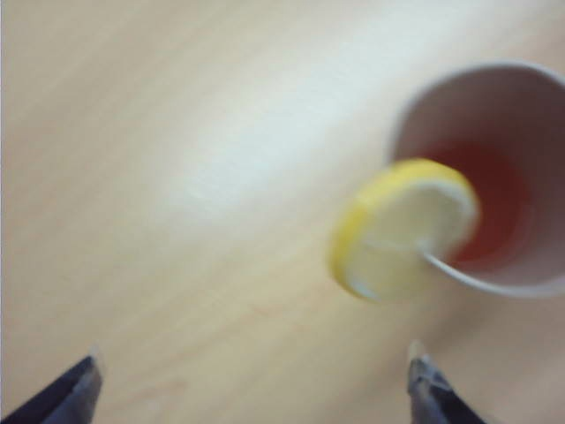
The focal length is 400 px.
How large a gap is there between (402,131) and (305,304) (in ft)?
0.402

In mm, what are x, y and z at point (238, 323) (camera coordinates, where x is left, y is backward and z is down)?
(30, -233, 64)

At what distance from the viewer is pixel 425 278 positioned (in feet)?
0.433

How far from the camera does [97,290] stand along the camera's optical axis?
0.255m

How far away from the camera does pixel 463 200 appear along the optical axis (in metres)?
0.120

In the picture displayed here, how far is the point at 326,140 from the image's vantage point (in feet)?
0.782

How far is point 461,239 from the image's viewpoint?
0.129 metres

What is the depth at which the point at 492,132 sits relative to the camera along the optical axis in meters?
0.163

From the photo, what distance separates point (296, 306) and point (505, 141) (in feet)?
0.439

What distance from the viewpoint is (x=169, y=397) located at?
0.235m

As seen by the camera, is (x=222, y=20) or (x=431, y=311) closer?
(x=431, y=311)

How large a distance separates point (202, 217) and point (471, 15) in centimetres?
19.7

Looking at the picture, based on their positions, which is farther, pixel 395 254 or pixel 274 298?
pixel 274 298

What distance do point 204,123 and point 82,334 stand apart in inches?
6.04

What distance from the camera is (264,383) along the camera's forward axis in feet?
0.739

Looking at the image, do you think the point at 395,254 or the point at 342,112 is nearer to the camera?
the point at 395,254

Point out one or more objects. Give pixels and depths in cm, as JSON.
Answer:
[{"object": "cup", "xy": [494, 177], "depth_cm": 19.1}, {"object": "slice", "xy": [402, 228], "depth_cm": 11.8}]

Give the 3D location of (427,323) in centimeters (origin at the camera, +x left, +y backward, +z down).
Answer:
(-7.3, -21.3, 5.8)
